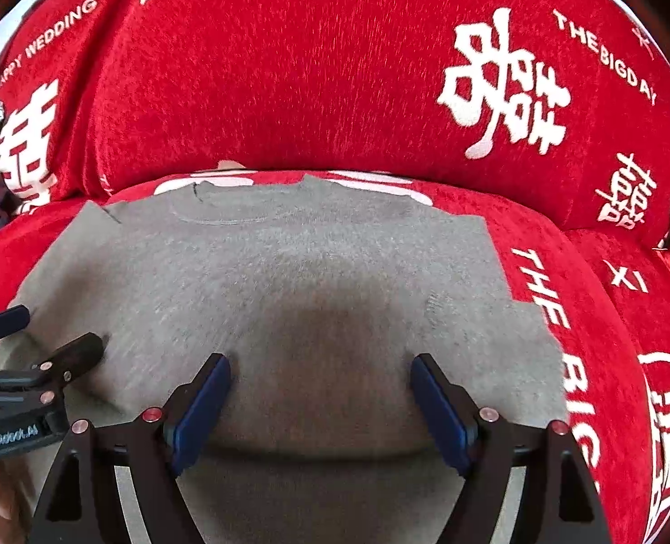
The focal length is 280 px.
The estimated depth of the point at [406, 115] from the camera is 0.25 m.
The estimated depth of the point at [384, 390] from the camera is 0.12 m.
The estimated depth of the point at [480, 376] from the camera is 0.12 m.
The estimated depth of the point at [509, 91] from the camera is 0.22 m.
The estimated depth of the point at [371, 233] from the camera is 0.21 m.
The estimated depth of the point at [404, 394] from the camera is 0.12 m.
